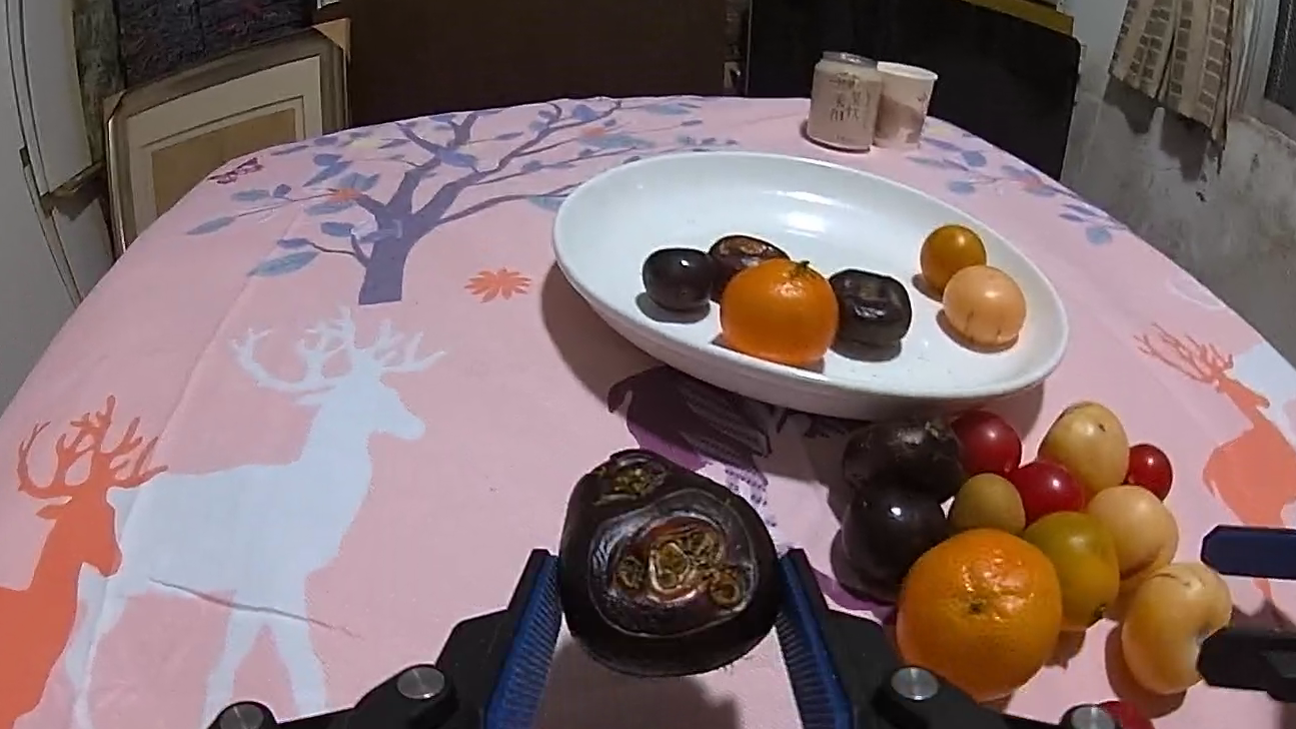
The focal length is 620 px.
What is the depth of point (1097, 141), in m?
1.320
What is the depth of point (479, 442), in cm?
21.6
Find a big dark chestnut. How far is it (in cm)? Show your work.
Location: (666, 562)
Edge pixels: (560, 563), (776, 563)
Size in the image = 776 - 560 = 216 px
Actual size ≈ 4.0 cm
Depth = focal length · actual size / size in the image = 620 · 4.0 / 216 = 11.5 cm
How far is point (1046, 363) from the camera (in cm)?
21.1
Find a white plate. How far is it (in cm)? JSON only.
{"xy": [827, 214], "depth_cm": 36.9}
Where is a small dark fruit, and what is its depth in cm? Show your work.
Location: (677, 277)
Edge pixels: (642, 279), (713, 279)
Size in the image = 713 - 642 = 71 px
Actual size ≈ 3.0 cm
Depth = focal length · actual size / size in the image = 620 · 3.0 / 71 = 26.2 cm
